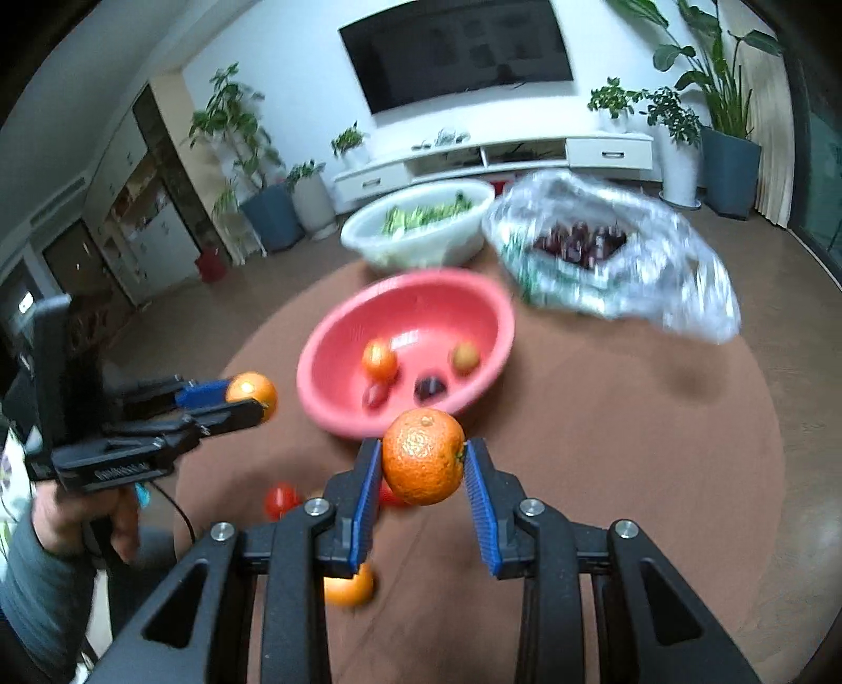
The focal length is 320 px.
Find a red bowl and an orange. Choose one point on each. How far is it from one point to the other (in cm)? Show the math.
Red bowl: at (428, 312), depth ≈ 34.2 cm
Orange: at (425, 440), depth ≈ 11.6 cm
Gap in the image plane ≈ 8.4 cm
Depth gap = 34.2 − 11.6 = 22.6 cm
Total distance = √(gap in the image plane² + depth gap²) = √(8.4² + 22.6²) = 24.1 cm
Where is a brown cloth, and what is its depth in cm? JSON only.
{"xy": [612, 419], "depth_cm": 21.8}
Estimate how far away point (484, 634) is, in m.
0.14
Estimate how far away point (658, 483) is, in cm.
17.1
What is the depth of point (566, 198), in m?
0.33
